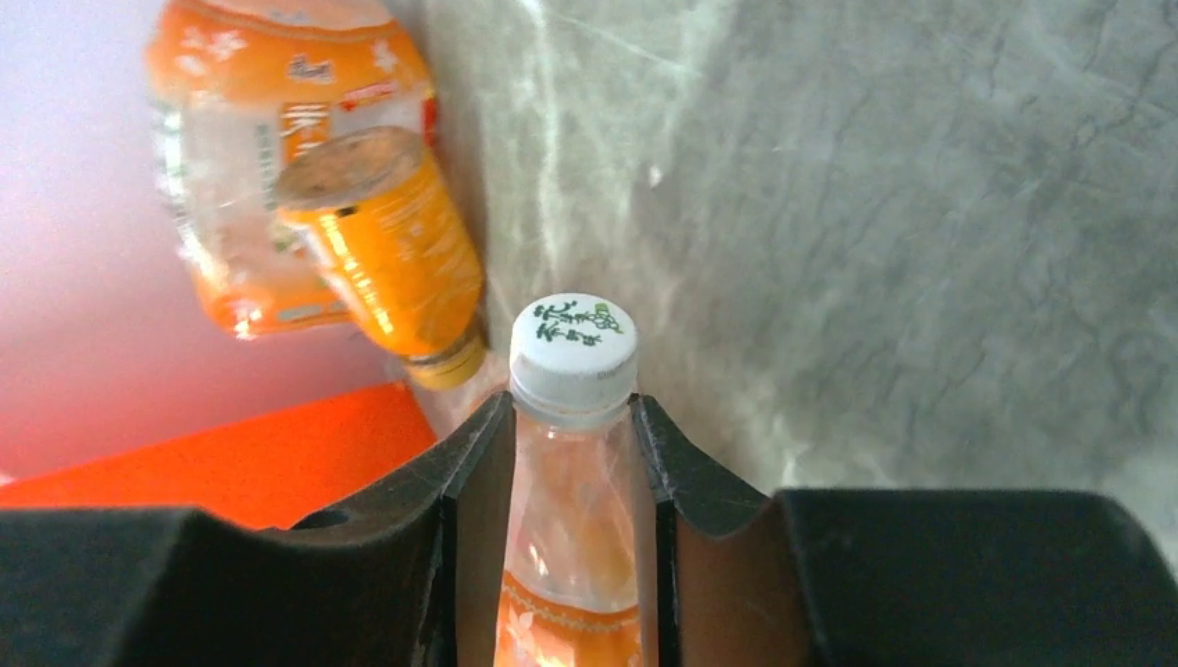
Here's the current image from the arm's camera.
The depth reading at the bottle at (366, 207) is 9 inches.
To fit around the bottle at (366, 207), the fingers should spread 2 inches.
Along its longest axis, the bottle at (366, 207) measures 5 inches.
